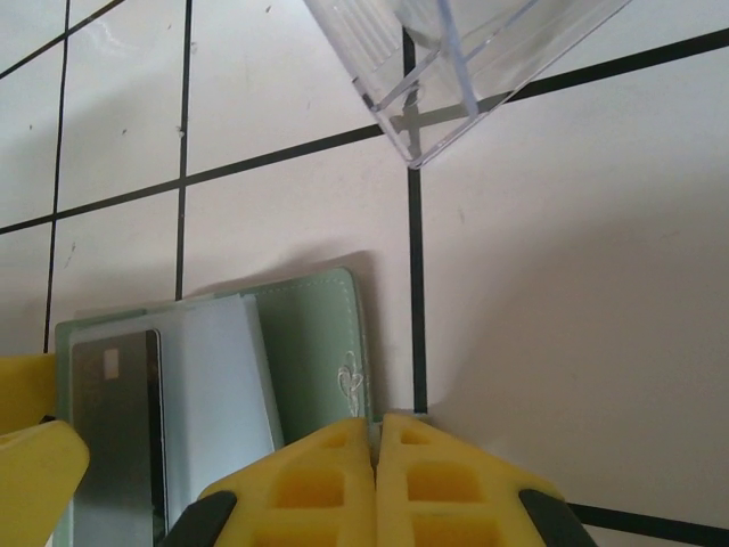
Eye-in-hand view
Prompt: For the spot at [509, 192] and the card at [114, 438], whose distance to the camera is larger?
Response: The card at [114, 438].

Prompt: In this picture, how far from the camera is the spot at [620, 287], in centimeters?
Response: About 9.8 centimetres.

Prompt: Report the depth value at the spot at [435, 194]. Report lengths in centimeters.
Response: About 12.3 centimetres.

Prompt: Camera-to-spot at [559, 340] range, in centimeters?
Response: About 10.4 centimetres.

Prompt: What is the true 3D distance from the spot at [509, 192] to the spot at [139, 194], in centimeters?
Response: About 15.6 centimetres.

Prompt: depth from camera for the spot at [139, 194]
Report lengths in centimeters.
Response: About 19.2 centimetres.

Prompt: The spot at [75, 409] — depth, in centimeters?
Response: About 17.9 centimetres.

